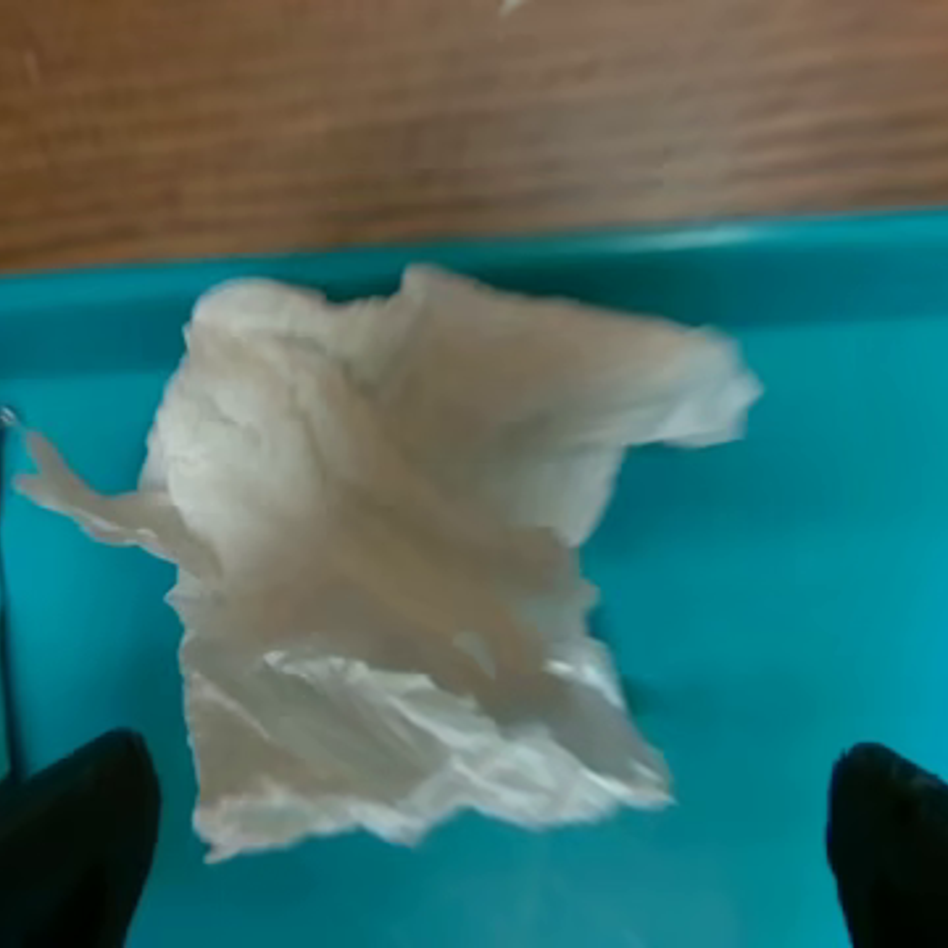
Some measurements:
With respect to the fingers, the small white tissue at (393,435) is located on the left.
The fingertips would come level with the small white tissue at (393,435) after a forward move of 2 centimeters.
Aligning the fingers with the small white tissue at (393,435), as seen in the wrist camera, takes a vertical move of 3 centimeters up.
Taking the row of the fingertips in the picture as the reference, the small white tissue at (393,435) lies above it.
